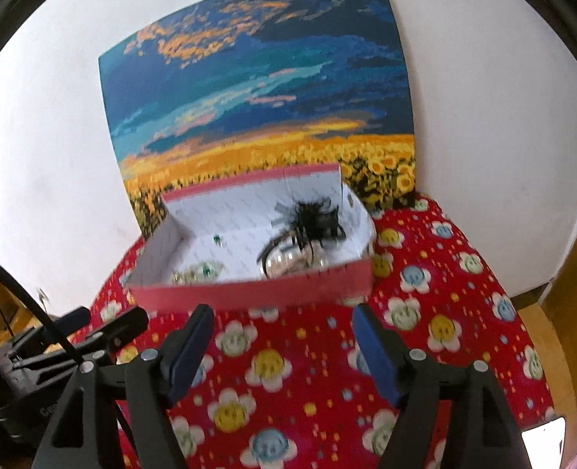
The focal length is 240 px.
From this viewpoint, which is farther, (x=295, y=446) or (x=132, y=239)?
(x=132, y=239)

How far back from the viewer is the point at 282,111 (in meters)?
0.296

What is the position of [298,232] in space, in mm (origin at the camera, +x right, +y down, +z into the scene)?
(12, -2, 288)

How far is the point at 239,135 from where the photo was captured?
31.4 centimetres

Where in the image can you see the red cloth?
[437,306]

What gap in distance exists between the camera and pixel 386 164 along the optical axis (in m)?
0.319

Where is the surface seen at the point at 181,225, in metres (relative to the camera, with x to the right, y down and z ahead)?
(-0.177, -0.015, 0.368)

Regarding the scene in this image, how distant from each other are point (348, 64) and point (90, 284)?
91.4cm

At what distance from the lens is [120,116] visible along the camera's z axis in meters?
0.294

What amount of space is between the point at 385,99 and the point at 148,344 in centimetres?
42.8

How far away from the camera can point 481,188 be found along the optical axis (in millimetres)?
363

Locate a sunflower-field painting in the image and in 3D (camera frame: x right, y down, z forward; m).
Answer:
[258, 104], at (-0.040, -0.179, 0.292)

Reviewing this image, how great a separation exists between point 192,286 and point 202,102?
255mm

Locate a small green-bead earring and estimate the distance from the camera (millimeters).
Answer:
(217, 240), 348 millimeters

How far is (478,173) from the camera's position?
1.144 ft

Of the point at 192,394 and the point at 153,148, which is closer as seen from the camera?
the point at 192,394

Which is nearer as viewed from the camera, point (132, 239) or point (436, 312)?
point (436, 312)

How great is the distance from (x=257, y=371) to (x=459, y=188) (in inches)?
17.95

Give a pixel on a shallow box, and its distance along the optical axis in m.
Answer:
[250, 292], 0.214 m

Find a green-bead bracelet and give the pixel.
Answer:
(200, 271)

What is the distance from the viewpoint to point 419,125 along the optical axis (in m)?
0.325

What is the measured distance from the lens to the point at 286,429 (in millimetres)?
131
